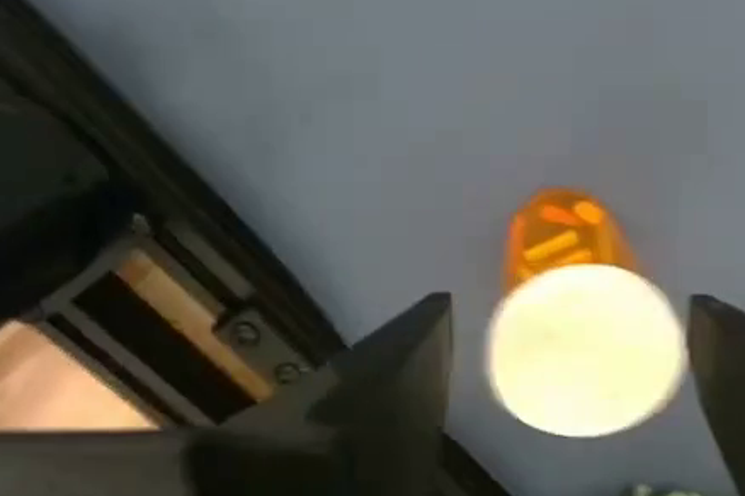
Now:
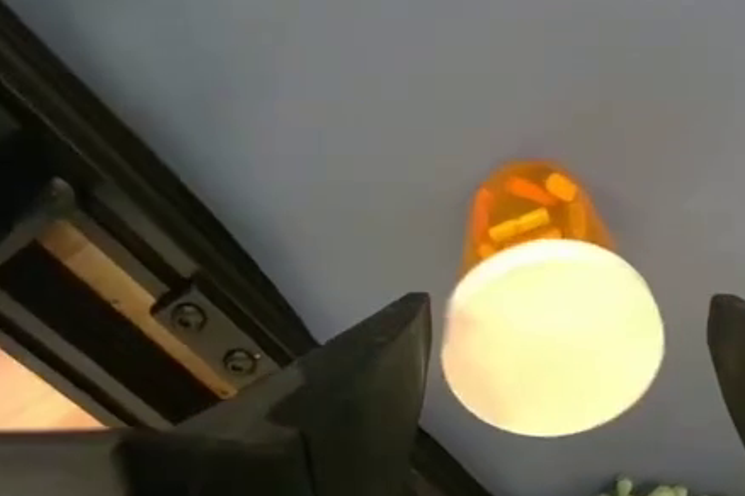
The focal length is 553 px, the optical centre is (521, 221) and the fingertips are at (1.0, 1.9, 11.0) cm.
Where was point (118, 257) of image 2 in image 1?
[183, 282]
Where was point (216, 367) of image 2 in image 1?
[268, 380]
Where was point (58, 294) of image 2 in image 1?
[126, 314]
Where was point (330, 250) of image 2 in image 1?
[370, 271]
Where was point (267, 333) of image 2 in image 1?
[313, 349]
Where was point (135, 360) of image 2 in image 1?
[193, 374]
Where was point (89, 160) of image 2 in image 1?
[162, 200]
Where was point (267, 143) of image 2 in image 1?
[315, 178]
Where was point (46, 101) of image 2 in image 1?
[131, 153]
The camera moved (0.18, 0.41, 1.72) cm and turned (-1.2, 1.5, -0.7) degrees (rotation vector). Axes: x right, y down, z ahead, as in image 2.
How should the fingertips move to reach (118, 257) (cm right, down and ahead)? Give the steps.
Match in image 1: (183, 282)
Lens distortion: small
With the camera's turn undone = (183, 282) rotated by (1.2, -1.5, 0.7) degrees = (163, 267)
Parallax in x = 163 - 118 = 45 px
Pixels from centre = 163 - 521 = -358 px
Depth = (focal length × move right - pixels from centre × move ahead) / parallax = (553 × 0.18 - (-358) × 1.72) / 45 = (99.54 - (-615.76)) / 45 = 715.3 / 45 = 15.9 cm
Right of the camera ≈ -11.8 cm
Down from the camera ≈ 1.1 cm
From the fingertips = (right, down, depth) - fingertips = (-11.8, 1.1, 15.9) - (1.0, 1.9, 11.0) = (-12.8, -0.8, 4.9) cm
Between the fingers? no
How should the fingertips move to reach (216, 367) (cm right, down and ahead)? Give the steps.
Match in image 1: (268, 380)
Lens distortion: small
With the camera's turn undone = (268, 380) rotated by (1.2, -1.5, 0.7) degrees = (250, 366)
Parallax in x = 250 - 216 = 34 px
Pixels from centre = 250 - 521 = -271 px
Depth = (focal length × move right - pixels from centre × move ahead) / parallax = (553 × 0.18 - (-271) × 1.72) / 34 = (99.54 - (-466.12)) / 34 = 565.66 / 34 = 16.6 cm
Right of the camera ≈ -9.3 cm
Down from the camera ≈ 4.5 cm
From the fingertips = (right, down, depth) - fingertips = (-9.3, 4.5, 16.6) - (1.0, 1.9, 11.0) = (-10.3, 2.6, 5.6) cm
Between the fingers? no
